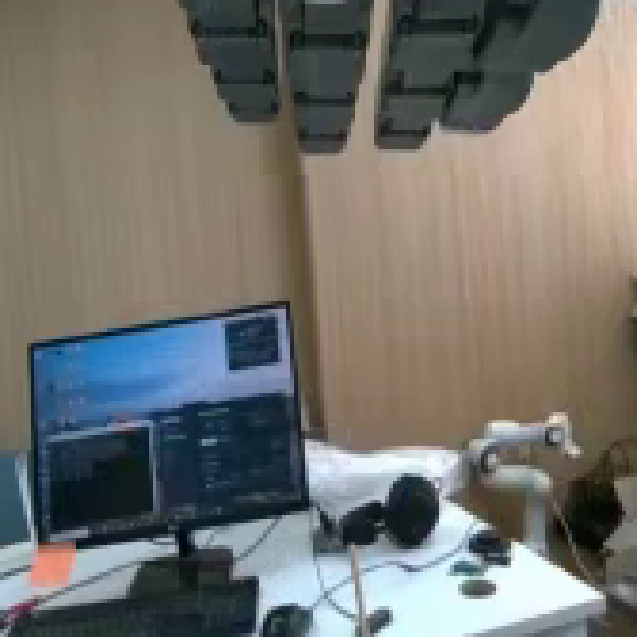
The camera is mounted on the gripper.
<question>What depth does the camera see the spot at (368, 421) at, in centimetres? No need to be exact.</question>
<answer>268 cm</answer>
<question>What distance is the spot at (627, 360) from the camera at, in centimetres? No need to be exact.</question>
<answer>311 cm</answer>
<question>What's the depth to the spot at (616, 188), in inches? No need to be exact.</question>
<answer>123 in</answer>
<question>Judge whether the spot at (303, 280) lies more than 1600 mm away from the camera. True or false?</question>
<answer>true</answer>
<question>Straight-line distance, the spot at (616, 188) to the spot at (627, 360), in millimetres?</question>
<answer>755 mm</answer>
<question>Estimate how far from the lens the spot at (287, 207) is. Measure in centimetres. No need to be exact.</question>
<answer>283 cm</answer>
